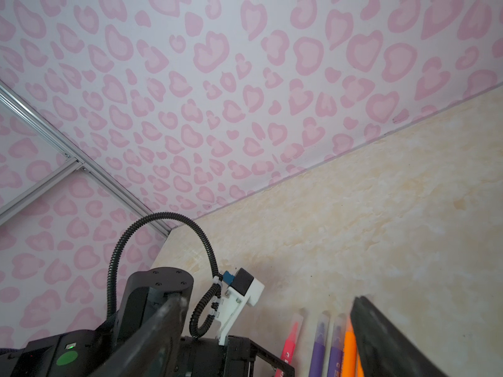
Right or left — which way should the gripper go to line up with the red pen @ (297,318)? right
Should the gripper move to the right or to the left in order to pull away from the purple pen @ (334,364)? left
